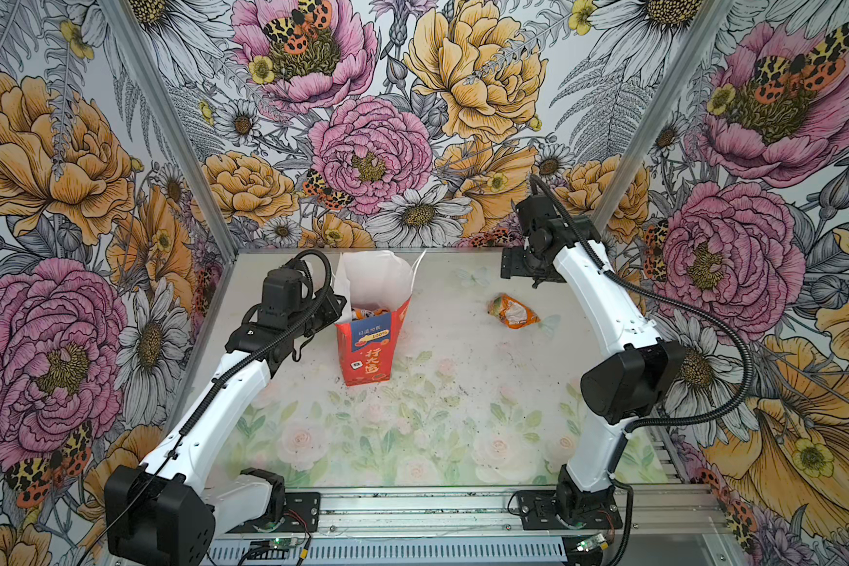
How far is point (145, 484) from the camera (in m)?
0.391
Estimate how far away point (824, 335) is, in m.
0.580
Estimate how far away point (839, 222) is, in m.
0.563
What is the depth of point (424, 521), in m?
0.750
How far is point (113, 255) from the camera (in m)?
0.749
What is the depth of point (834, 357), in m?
0.568
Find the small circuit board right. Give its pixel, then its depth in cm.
(585, 545), 72.5 cm
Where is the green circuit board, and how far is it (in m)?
(279, 544), 0.719 m
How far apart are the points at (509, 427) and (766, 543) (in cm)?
46.9
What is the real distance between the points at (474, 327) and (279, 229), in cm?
70.0
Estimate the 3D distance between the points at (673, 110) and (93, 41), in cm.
124.8
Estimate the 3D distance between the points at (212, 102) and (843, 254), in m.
1.239
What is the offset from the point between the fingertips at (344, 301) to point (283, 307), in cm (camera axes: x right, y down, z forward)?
-7.1, 0.0, -20.5
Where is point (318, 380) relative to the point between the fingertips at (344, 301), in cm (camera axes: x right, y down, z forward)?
-8.5, 20.7, 14.7
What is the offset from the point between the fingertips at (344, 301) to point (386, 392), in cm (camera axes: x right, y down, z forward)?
8.9, 23.2, 12.4
